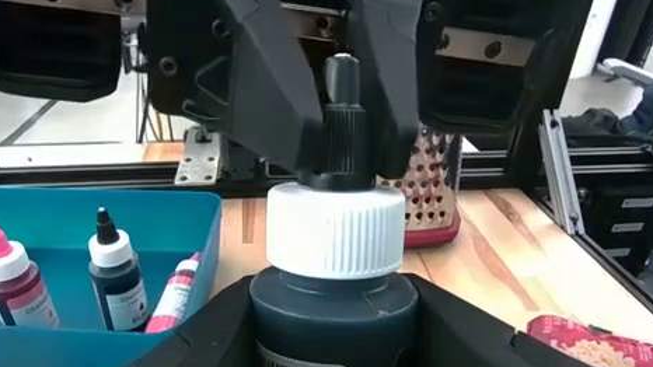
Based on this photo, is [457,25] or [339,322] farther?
[457,25]

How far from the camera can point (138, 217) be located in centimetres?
43.6

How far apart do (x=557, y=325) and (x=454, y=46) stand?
0.29 meters

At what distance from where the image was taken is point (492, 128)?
175mm

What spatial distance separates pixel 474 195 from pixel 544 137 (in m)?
0.10

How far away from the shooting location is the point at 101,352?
0.28 metres

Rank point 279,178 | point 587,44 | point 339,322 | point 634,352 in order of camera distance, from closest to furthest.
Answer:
1. point 339,322
2. point 634,352
3. point 279,178
4. point 587,44

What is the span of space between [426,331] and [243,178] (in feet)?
1.60

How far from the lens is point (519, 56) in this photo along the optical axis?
0.541 feet

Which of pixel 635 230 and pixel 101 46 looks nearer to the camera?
pixel 101 46

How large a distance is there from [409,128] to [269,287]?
39 millimetres

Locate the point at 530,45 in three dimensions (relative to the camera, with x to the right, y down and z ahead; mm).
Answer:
(69, -47, 163)

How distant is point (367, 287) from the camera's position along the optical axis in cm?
8.5

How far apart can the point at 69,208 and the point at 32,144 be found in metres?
2.70

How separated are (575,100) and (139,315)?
11.454 ft

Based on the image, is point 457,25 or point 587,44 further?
point 587,44

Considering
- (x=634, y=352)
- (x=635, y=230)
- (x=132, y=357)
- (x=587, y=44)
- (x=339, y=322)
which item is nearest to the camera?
(x=339, y=322)

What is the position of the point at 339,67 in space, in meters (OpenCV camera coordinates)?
(0.002, -0.021, 0.086)

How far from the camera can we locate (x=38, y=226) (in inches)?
17.20

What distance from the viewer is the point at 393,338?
0.08 m

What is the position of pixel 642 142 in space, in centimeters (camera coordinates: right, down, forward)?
(46.8, -6.0, 71.3)

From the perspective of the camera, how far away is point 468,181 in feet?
1.97

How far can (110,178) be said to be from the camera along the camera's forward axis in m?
0.57
